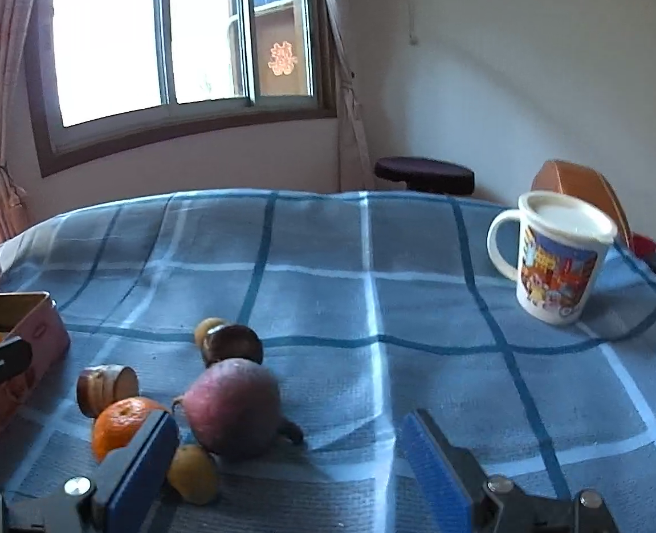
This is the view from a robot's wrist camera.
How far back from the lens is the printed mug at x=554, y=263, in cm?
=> 24.8 cm
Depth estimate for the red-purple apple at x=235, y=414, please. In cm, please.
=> 14.3 cm
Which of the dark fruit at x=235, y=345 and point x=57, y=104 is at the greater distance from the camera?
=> Point x=57, y=104
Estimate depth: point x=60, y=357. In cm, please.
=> 22.0 cm
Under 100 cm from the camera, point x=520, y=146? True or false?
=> False
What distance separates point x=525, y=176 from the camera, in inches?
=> 81.2 in
